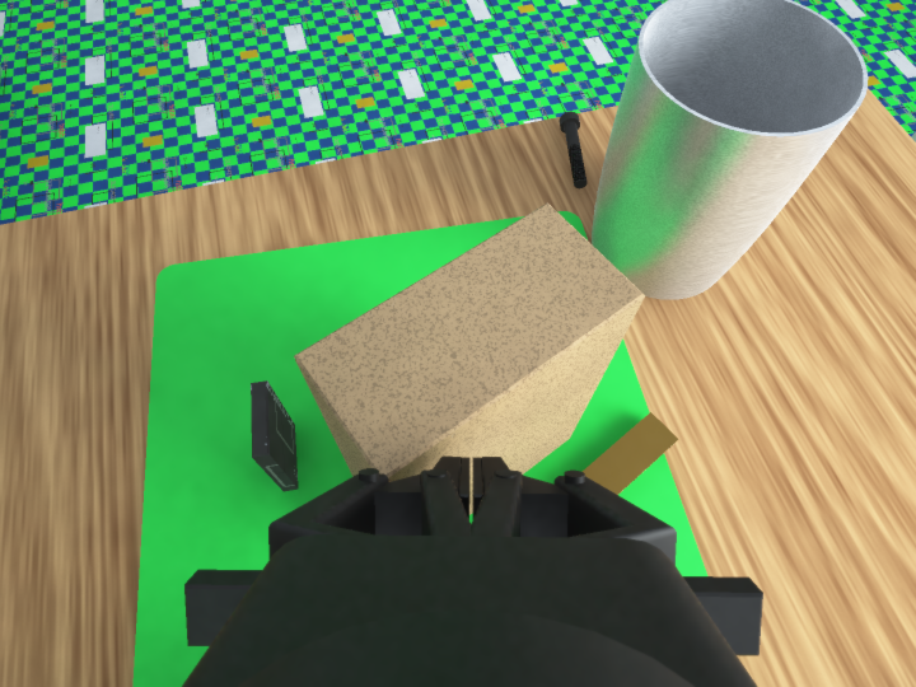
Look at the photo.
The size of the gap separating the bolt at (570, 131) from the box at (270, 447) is 20.9 centimetres.
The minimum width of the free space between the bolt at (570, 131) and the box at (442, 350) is 12.8 centimetres.
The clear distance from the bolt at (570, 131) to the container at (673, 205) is 1.6 centimetres.
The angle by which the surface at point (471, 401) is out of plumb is 90 degrees.
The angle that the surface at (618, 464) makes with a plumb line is 90 degrees.
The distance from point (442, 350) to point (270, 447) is 10.1 centimetres.
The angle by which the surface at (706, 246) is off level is 87 degrees.
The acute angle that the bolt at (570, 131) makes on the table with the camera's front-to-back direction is 4 degrees.
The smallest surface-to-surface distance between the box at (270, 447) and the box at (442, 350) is 2.5 centimetres.
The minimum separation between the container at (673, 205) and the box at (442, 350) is 7.5 centimetres.
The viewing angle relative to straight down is 28 degrees.
